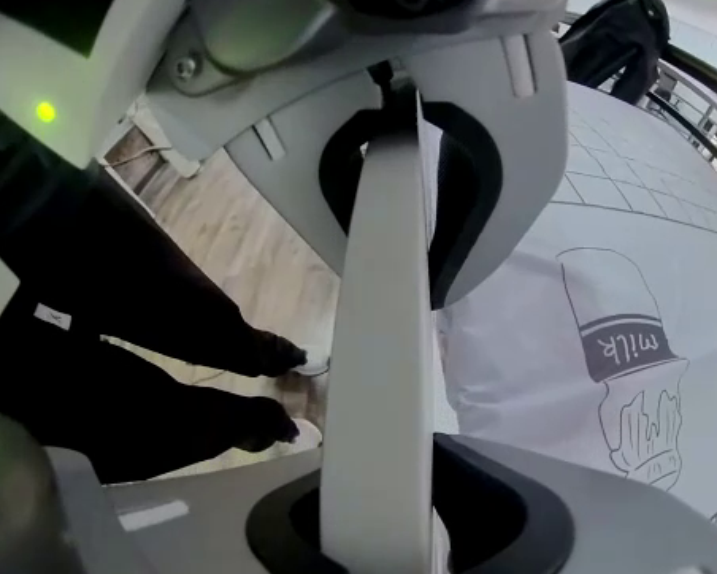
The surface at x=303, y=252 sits one hundred twenty-three centimetres from the camera.
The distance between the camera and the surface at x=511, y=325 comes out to eleven centimetres.
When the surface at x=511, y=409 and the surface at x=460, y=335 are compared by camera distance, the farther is the surface at x=460, y=335.
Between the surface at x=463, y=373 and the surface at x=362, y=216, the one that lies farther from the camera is the surface at x=463, y=373.
